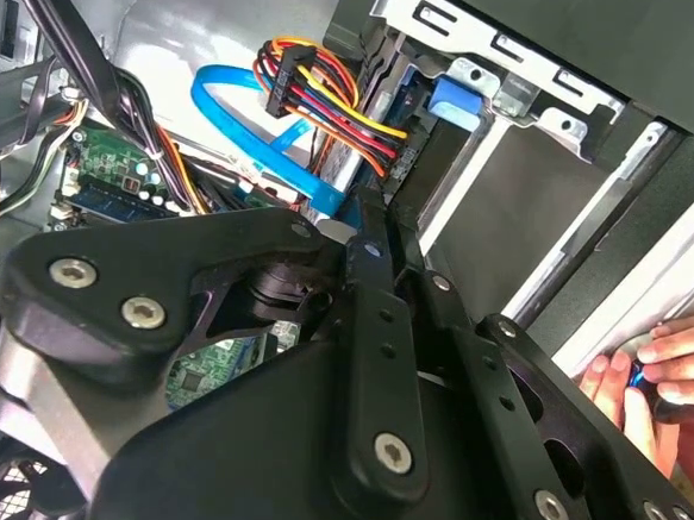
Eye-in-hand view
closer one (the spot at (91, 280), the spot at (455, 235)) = The spot at (91, 280).
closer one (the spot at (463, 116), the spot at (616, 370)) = The spot at (463, 116).
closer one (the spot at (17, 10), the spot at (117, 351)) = The spot at (117, 351).
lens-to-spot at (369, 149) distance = 160 millimeters.
